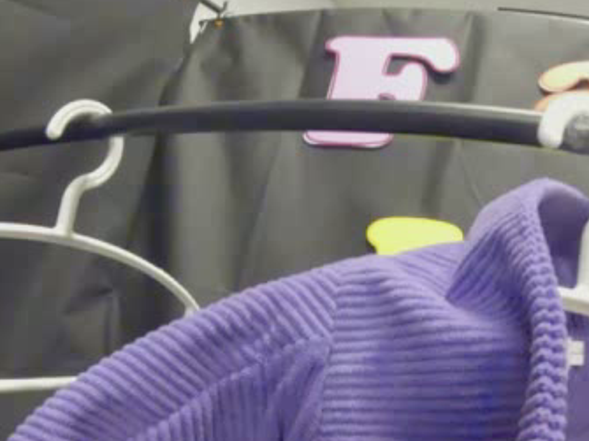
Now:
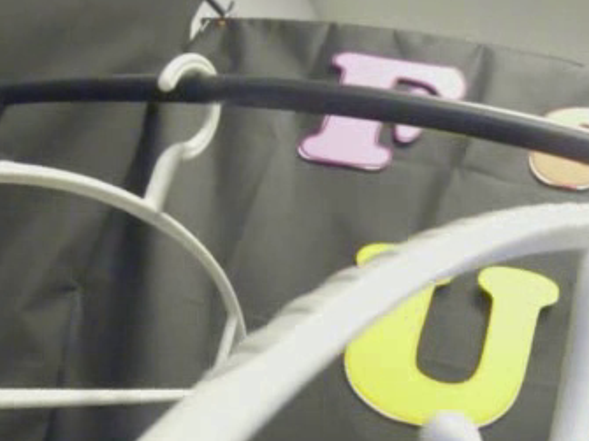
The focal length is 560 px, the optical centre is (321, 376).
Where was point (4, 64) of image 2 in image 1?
[9, 95]
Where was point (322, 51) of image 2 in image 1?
[317, 38]
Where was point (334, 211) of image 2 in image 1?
[343, 190]
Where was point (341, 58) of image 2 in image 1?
[335, 43]
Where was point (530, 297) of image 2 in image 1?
hidden
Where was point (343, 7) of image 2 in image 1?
out of view
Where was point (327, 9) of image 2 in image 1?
out of view
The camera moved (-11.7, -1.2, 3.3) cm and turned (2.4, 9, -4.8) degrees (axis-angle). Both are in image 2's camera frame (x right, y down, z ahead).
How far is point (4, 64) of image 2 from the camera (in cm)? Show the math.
Same point in image 1: (9, 95)
Lens distortion: too large to triangulate
Depth: about 74.2 cm
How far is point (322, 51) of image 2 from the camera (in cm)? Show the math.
Same point in image 1: (317, 38)
Lens distortion: too large to triangulate
Depth: about 110.3 cm
